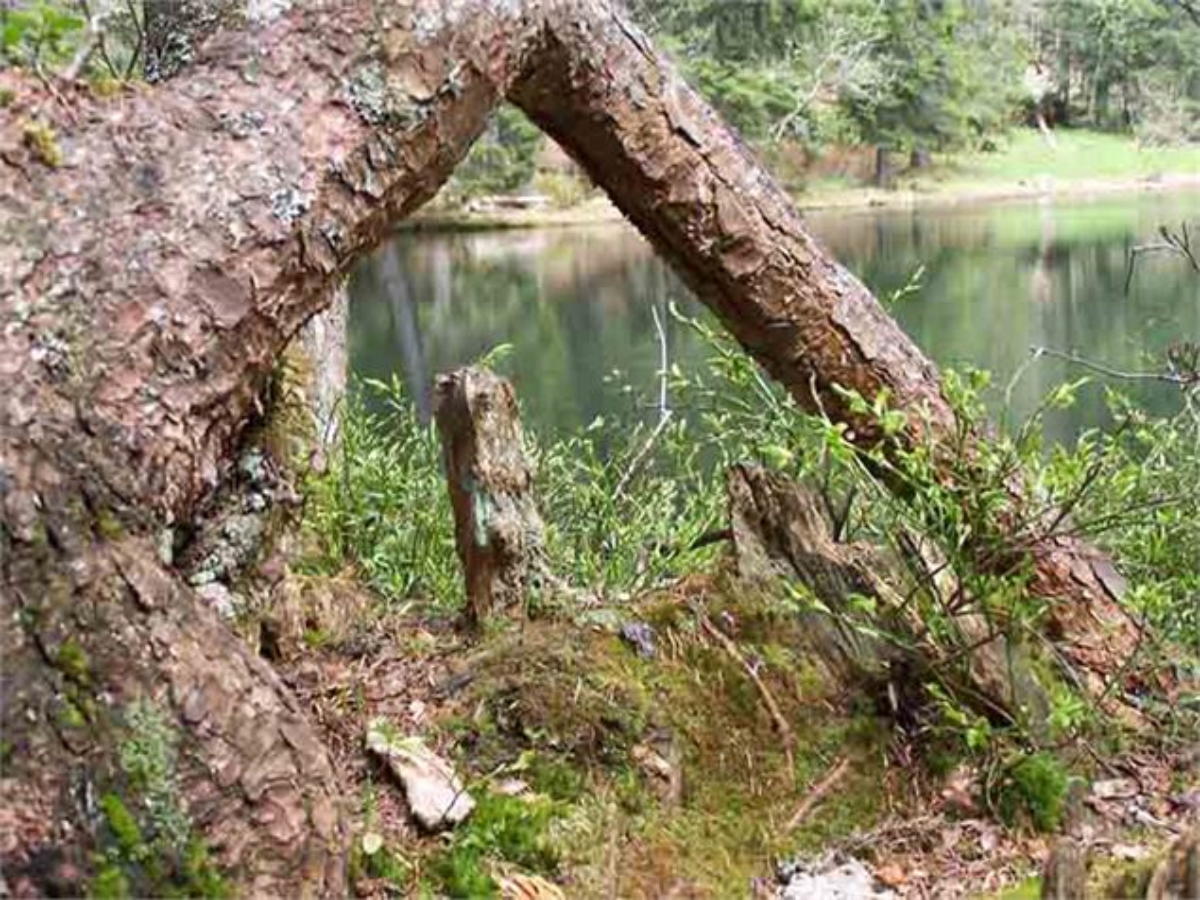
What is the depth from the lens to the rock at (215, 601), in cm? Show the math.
Opposite edges: (202, 583), (236, 618)
Actual span across the line of sight ≈ 7.6 cm
Apparent span = √((236 − 202)² + (618 − 583)²) = 49 px
Focal length ≈ 1400 px
Depth = focal length × actual span / apparent span = 1400 × 7.6 / 49 = 217.1 cm
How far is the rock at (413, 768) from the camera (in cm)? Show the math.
Opposite edges: (379, 721), (450, 826)
Actual span across the line of sight ≈ 17.5 cm
Apparent span = √((450 − 379)² + (826 − 721)²) = 127 px
Depth = focal length × actual span / apparent span = 1400 × 17.5 / 127 = 192.9 cm
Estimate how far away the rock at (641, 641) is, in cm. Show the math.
Opposite edges: (623, 622), (657, 654)
Actual span across the line of sight ≈ 7.7 cm
Apparent span = √((657 − 623)² + (654 − 622)²) = 47 px
Depth = focal length × actual span / apparent span = 1400 × 7.7 / 47 = 229.4 cm
